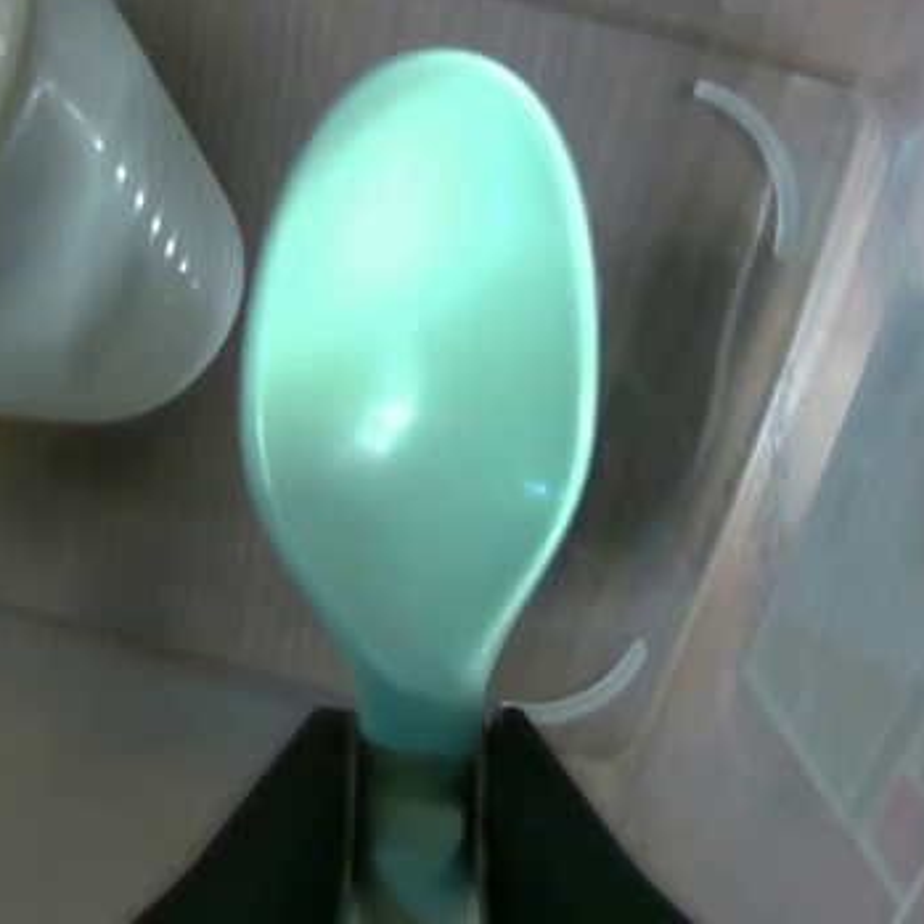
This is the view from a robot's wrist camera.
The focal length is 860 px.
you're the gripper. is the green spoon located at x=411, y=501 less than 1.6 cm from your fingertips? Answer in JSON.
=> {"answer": false}
